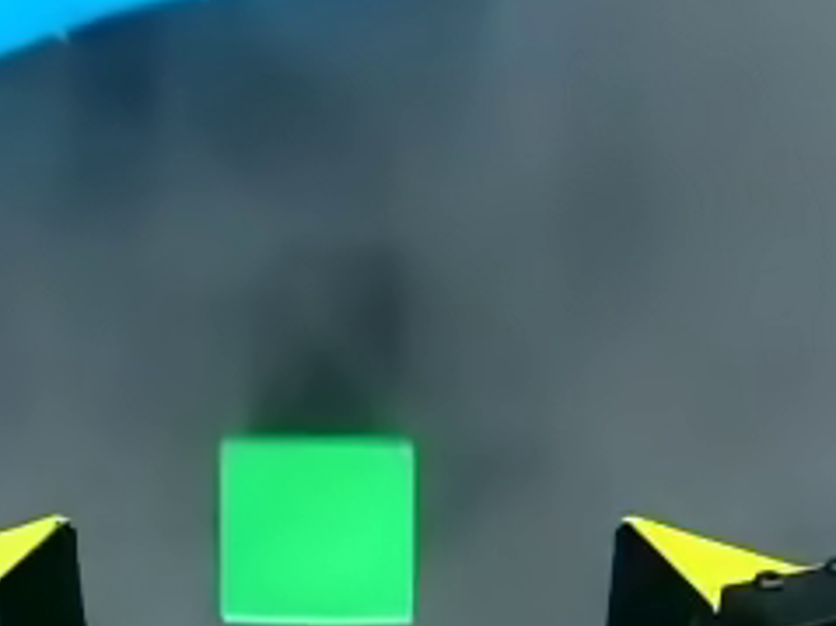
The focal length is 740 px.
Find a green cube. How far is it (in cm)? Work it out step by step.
Pixel: (323, 526)
Opposite edges: (218, 531), (414, 531)
Span in pixels = 414 - 218 = 196 px
Actual span ≈ 3.0 cm
Distance from the camera = focal length × actual span / span in pixels = 740 × 3.0 / 196 = 11.3 cm
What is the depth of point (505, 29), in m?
0.152
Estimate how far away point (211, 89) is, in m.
0.146
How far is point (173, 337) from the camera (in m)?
0.137
